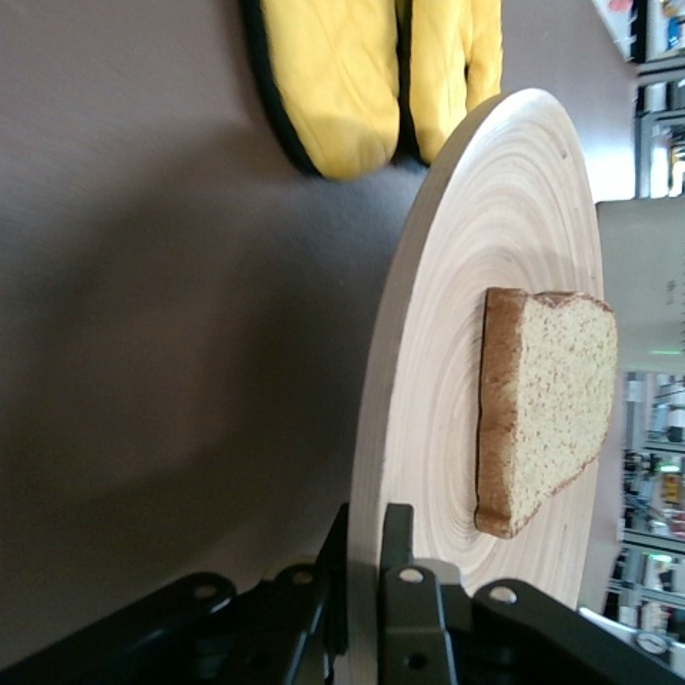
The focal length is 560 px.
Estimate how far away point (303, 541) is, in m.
0.246
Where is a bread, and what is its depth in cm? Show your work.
Pixel: (550, 343)
Endpoints: (540, 505), (553, 293)
Size in pixels = √((553 - 540)² + (505 - 293)²) = 212 px
Physical size ≈ 10.4 cm
Distance from the camera = focal length × physical size / size in pixels = 560 × 10.4 / 212 = 27.5 cm
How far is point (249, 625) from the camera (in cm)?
9.4
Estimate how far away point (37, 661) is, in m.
0.091
